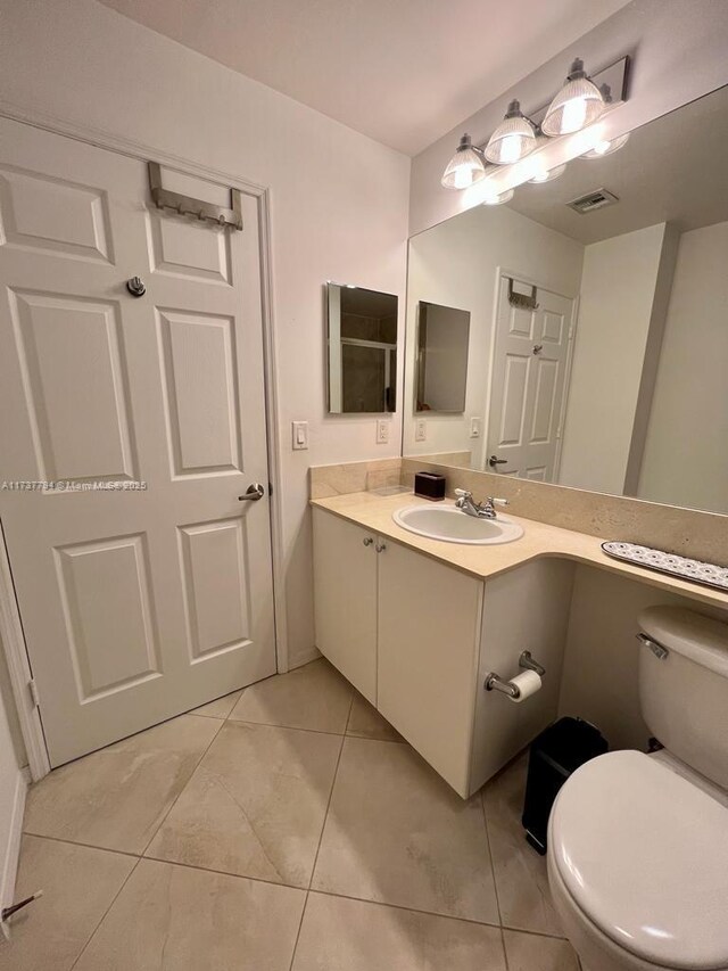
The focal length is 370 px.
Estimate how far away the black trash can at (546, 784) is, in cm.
108.5
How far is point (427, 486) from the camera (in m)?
1.680
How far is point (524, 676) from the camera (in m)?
1.054
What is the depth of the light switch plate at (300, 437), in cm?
158.4
